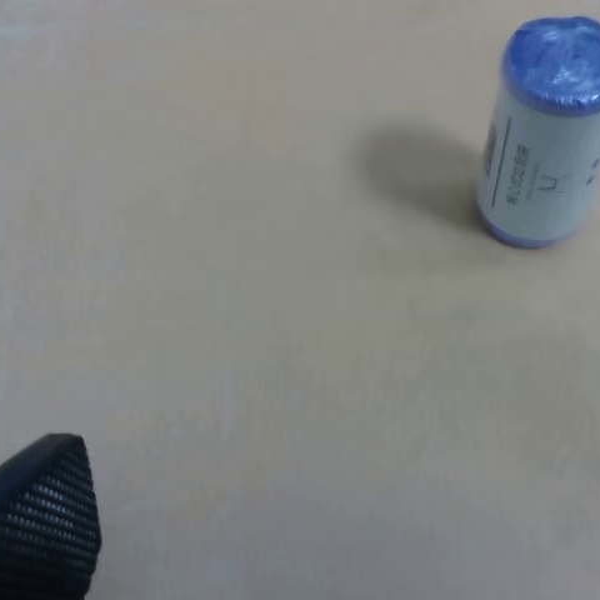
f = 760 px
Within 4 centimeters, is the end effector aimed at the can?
no
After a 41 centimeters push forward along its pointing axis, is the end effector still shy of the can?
no
